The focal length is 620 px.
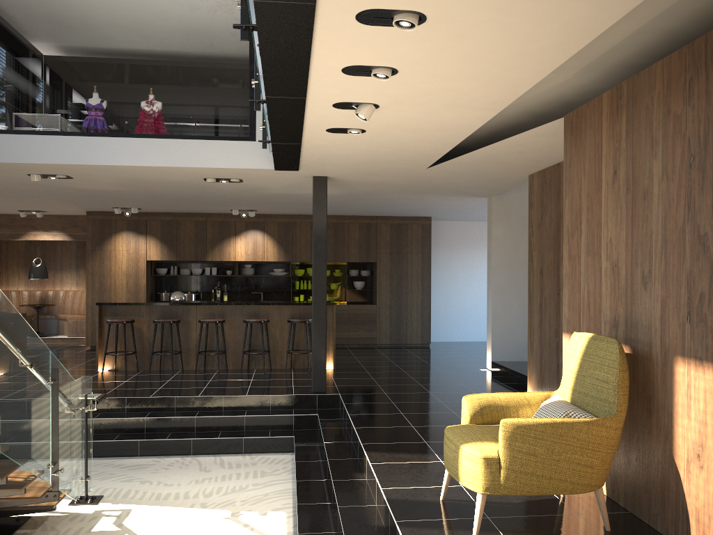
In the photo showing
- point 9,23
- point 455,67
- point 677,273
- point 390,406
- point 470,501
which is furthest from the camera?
point 9,23

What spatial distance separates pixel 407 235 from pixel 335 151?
6.74 m

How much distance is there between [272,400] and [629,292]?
476cm

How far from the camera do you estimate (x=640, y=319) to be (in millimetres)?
3704

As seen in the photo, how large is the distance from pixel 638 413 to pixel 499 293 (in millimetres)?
5831

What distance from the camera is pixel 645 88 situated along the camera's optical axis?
367 cm

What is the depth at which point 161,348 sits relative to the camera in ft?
30.6

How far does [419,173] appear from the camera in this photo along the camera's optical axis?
748cm

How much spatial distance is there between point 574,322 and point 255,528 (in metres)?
2.94

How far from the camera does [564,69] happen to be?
15.2 ft

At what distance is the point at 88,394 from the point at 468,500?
347 centimetres

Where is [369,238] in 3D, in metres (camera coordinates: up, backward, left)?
(0.77, -12.69, -0.26)

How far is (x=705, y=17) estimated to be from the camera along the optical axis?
3706mm

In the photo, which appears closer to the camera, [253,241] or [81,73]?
[253,241]

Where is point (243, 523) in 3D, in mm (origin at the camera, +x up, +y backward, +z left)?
(-1993, -4973, 911)

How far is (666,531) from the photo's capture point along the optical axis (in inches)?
135

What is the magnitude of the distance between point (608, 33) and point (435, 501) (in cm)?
320

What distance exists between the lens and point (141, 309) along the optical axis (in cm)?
940

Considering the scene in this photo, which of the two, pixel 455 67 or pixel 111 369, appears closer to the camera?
pixel 455 67

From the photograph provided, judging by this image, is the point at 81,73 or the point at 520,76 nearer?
the point at 520,76

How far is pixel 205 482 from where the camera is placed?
19.5ft

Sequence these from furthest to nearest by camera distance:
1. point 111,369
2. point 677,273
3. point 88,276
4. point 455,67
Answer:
1. point 88,276
2. point 111,369
3. point 455,67
4. point 677,273

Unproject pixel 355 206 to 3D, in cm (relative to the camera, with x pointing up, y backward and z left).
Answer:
(124, -1103, 2)
